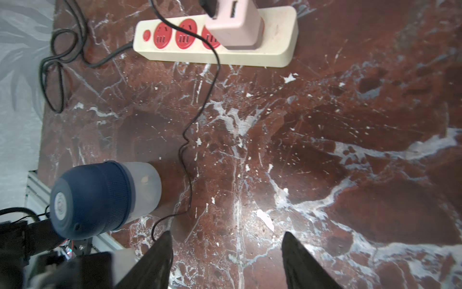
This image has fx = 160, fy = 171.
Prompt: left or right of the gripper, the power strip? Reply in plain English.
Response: To bring the tool in line with the power strip, nudge it left.

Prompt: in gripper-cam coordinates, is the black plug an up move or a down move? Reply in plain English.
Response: In the wrist camera frame, the gripper points at the black plug by going up.

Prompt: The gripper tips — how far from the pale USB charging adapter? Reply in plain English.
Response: Right now, the pale USB charging adapter is 0.150m from the gripper tips.

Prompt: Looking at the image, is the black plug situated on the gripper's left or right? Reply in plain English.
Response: The black plug lies to the gripper's left.

